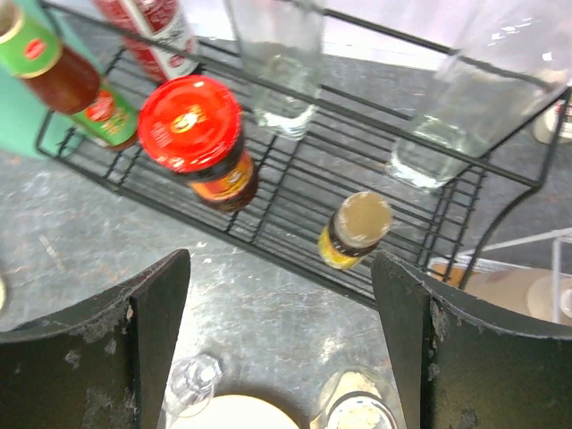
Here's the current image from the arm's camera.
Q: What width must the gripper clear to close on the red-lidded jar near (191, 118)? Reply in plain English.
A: About 59 mm across.
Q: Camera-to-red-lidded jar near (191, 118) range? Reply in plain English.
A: Roughly 225 mm.
